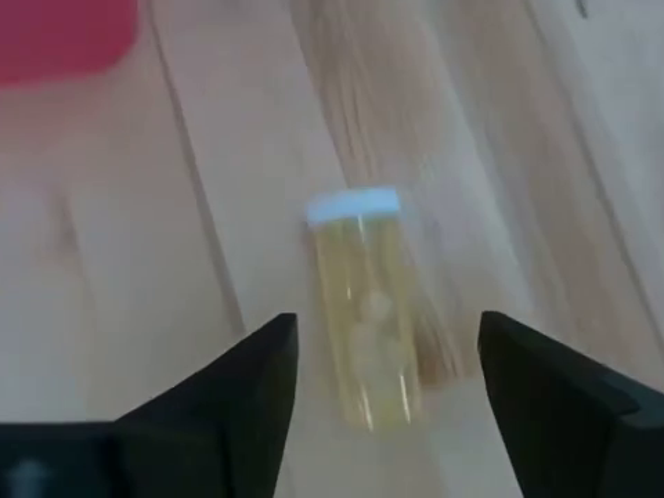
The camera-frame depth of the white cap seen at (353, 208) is 141 millimeters.
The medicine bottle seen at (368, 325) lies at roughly 139 millimeters from the camera.
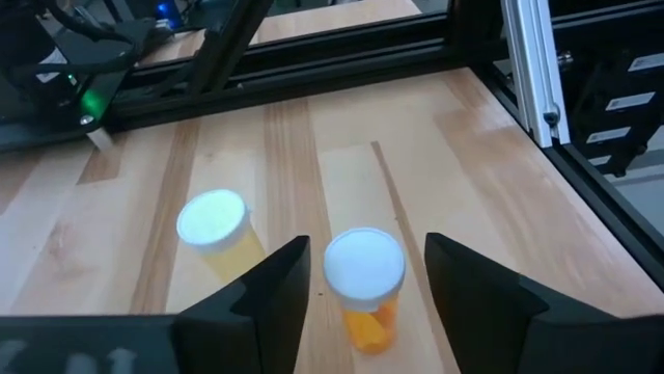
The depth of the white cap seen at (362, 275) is 105 millimeters.
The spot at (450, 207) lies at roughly 193 millimeters from the camera.
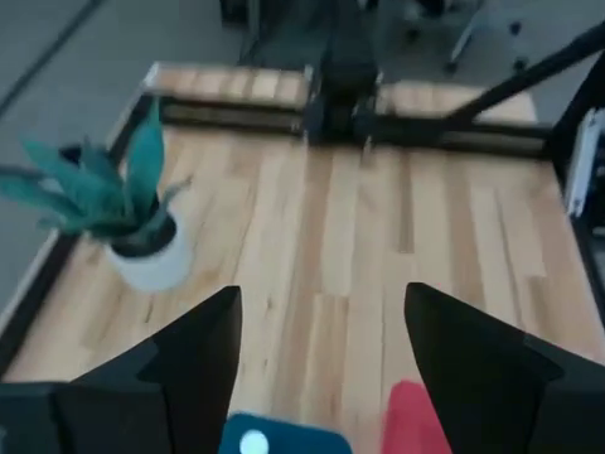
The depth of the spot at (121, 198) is 445 millimeters.
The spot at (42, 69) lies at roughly 2326 millimeters from the camera.
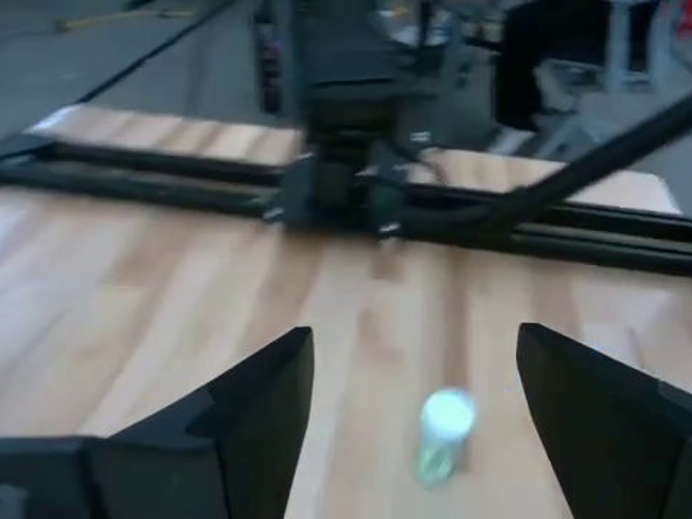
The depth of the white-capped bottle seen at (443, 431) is 235 millimeters.
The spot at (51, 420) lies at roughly 301 millimeters from the camera.
